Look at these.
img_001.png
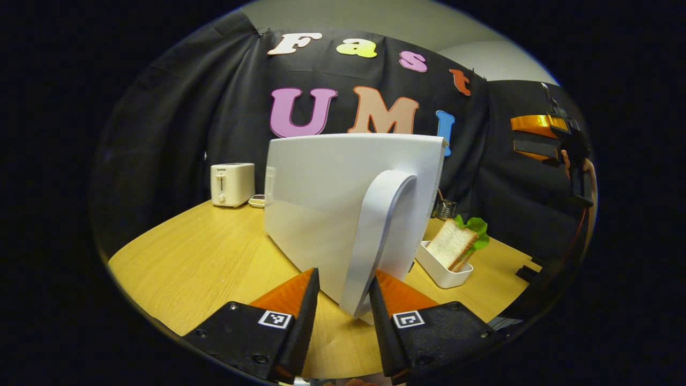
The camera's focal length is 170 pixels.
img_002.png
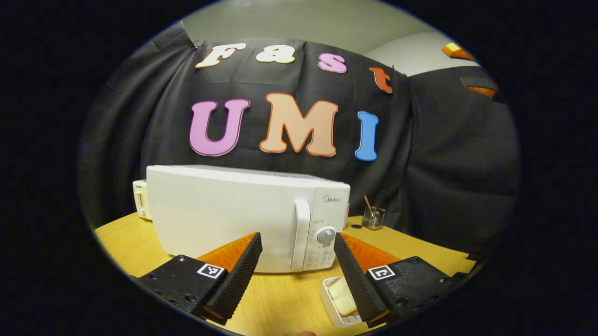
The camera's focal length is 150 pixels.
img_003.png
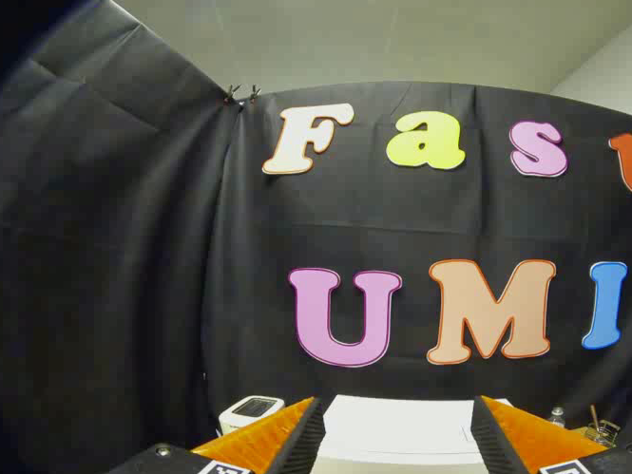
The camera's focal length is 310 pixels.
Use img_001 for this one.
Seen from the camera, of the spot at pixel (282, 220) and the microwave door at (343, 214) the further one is the spot at pixel (282, 220).
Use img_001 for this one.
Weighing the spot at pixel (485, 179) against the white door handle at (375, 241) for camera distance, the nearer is the white door handle at (375, 241).
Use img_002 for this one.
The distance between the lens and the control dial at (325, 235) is twenty-five centimetres.
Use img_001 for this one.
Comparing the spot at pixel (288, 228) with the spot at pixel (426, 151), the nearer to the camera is the spot at pixel (426, 151).
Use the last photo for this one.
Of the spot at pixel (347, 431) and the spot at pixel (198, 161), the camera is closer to the spot at pixel (347, 431).
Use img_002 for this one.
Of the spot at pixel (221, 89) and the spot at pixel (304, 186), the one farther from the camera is the spot at pixel (221, 89).
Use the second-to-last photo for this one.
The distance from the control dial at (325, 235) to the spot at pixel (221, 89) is seventy-eight centimetres.
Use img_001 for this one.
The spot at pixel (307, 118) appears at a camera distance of sixty-seven centimetres.
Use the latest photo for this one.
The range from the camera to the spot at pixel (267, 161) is ninety-five centimetres.
